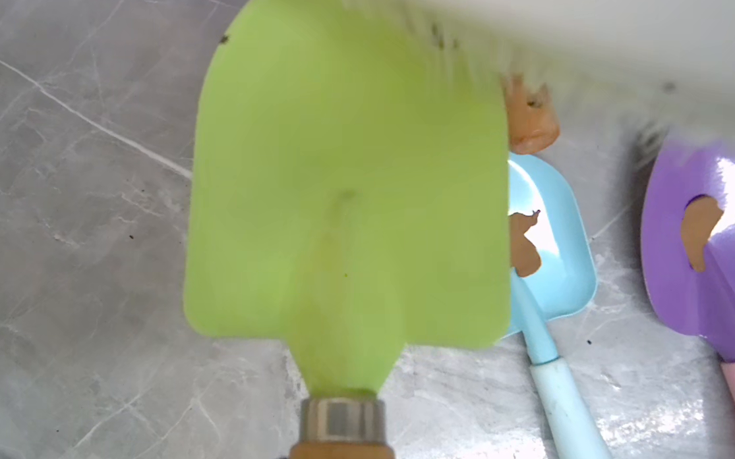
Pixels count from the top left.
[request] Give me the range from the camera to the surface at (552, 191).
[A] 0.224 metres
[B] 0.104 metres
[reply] A
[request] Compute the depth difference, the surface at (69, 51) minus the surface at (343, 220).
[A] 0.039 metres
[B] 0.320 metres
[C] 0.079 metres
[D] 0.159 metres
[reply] D
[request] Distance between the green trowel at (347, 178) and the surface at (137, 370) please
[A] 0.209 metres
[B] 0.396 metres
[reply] A
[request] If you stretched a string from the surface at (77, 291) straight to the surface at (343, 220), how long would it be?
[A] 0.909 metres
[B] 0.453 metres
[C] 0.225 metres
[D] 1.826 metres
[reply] C
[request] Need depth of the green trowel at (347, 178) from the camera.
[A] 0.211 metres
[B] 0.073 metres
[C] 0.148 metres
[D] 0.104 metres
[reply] D
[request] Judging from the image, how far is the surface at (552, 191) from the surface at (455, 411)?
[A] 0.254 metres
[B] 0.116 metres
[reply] B
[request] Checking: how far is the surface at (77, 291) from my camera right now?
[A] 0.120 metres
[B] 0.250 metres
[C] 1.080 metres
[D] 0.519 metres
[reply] B
